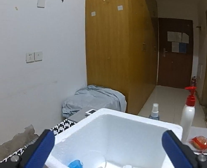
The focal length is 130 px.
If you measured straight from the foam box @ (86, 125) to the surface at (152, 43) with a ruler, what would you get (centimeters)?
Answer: My estimate is 269.5 cm.
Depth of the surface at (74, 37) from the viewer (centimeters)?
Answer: That's 144.1 cm.
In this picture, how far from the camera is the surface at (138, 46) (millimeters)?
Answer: 1682 mm, roughly.
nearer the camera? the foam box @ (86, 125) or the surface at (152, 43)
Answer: Looks like the foam box @ (86, 125).
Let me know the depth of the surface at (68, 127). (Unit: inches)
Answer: Looks like 19.0 in.
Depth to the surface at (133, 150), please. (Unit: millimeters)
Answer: I'd estimate 237 mm.
